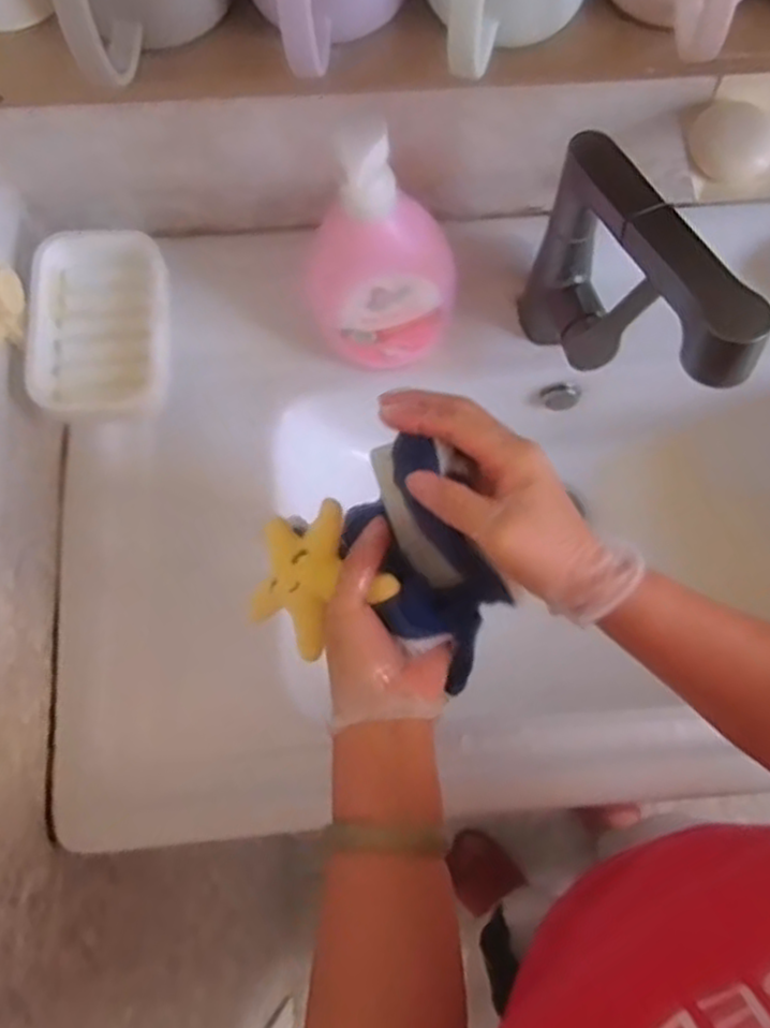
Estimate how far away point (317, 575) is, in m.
0.454
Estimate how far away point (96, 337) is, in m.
0.546
